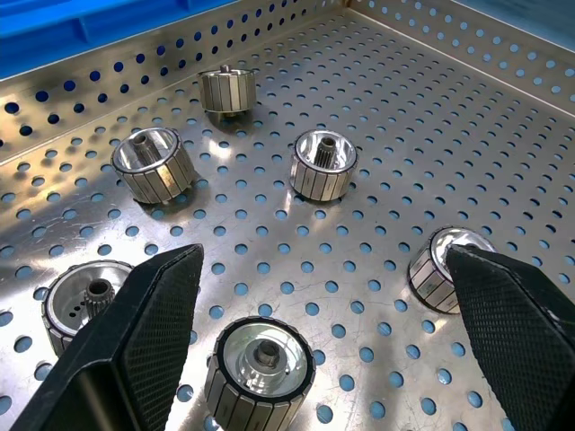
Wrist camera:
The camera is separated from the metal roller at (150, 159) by 17.8 centimeters.
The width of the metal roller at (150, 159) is 3.3 centimeters.
